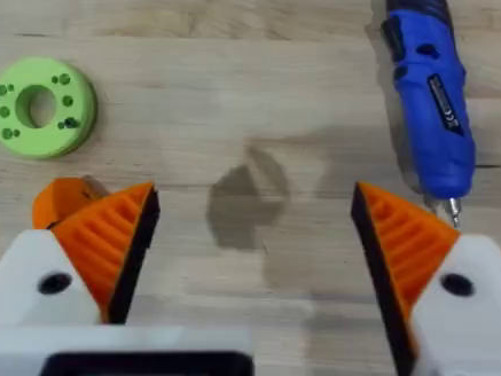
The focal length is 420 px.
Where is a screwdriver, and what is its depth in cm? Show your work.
Pixel: (427, 78)
Edges: (395, 87), (464, 72)
Size in pixels = √((464 - 395)² + (87 - 72)²) = 71 px
True size ≈ 5.2 cm
Depth = focal length · true size / size in pixels = 420 · 5.2 / 71 = 30.8 cm
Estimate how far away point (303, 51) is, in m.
0.369
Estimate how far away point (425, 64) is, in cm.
32.3
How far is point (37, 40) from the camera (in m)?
0.386
